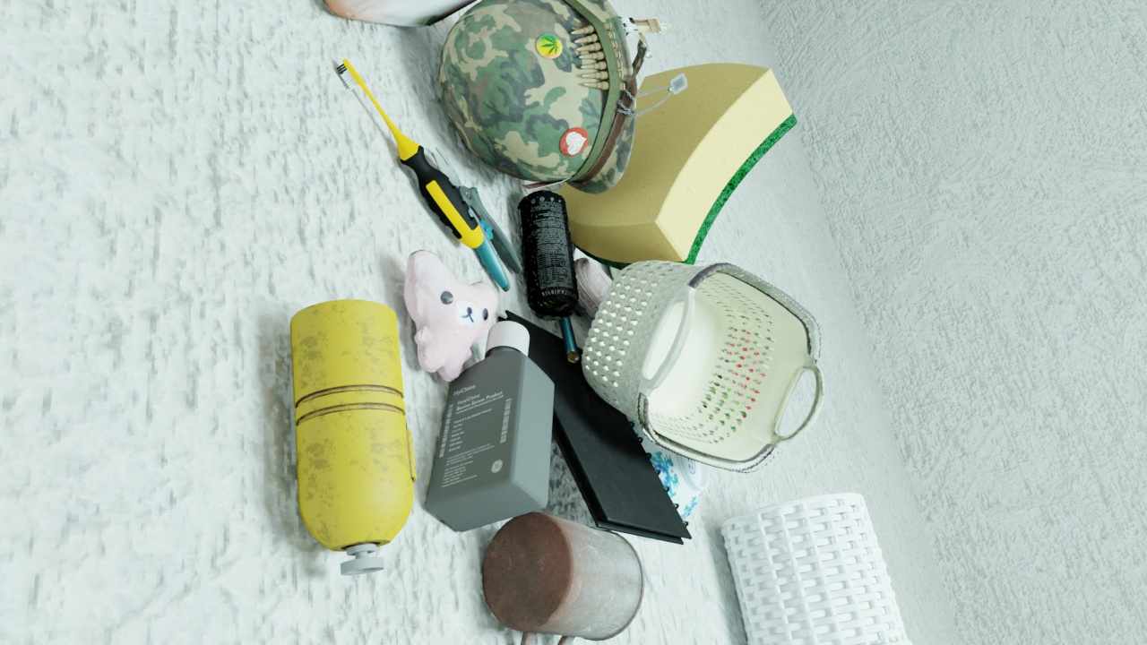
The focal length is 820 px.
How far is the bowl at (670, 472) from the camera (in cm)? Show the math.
Edge pixels: (634, 424), (688, 525)
Real span across the view ≈ 12.5 cm
Apparent span = sqrt((688 - 634)^2 + (525 - 424)^2) = 115 px
Distance = focal length * real span / apparent span = 820 * 12.5 / 115 = 89.1 cm
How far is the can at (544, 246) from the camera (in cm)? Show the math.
Edge pixels: (544, 190), (553, 319)
Real span across the view ≈ 13.5 cm
Apparent span = sqrt((553 - 544)^2 + (319 - 190)^2) = 129 px
Distance = focal length * real span / apparent span = 820 * 13.5 / 129 = 85.8 cm
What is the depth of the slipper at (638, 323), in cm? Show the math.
Edge pixels: (639, 261), (638, 418)
Real span across the view ≈ 18.3 cm
Apparent span = sqrt((639 - 638)^2 + (418 - 261)^2) = 157 px
Distance = focal length * real span / apparent span = 820 * 18.3 / 157 = 95.6 cm
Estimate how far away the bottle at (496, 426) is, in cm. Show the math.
Edge pixels: (513, 321), (471, 530)
Real span across the view ≈ 17.0 cm
Apparent span = sqrt((513 - 471)^2 + (530 - 321)^2) = 213 px
Distance = focal length * real span / apparent span = 820 * 17.0 / 213 = 65.4 cm
